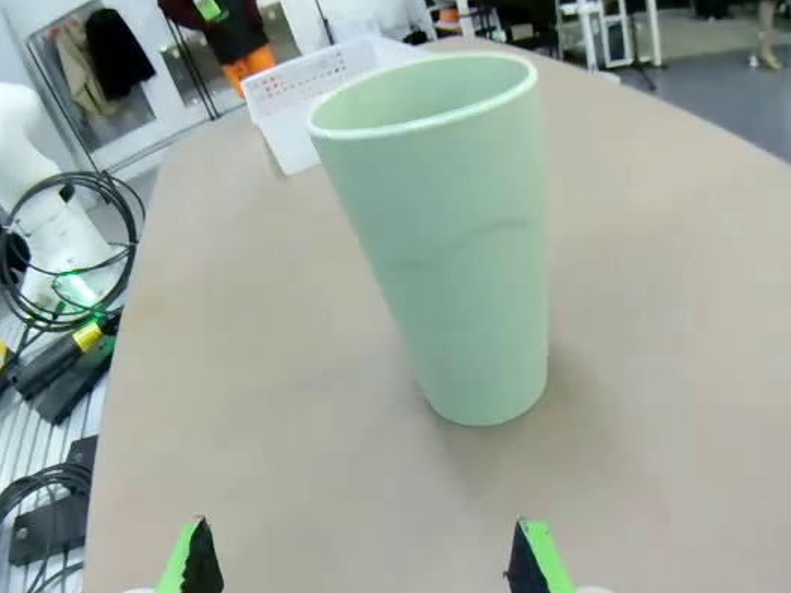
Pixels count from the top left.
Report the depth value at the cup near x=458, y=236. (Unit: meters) 0.178 m
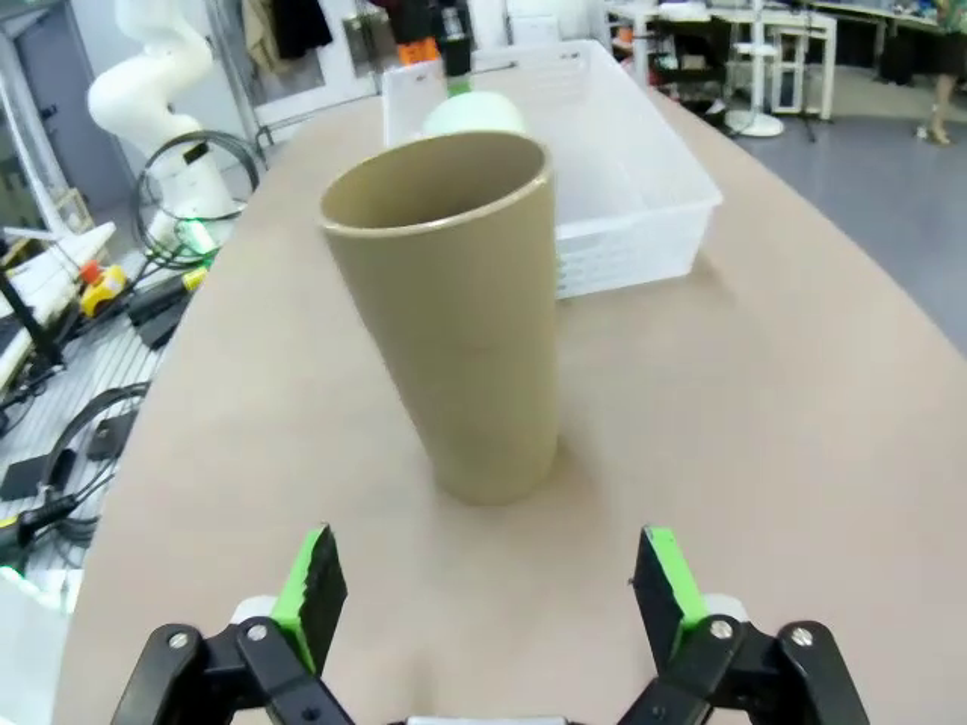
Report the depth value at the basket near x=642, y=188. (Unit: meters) 0.426 m
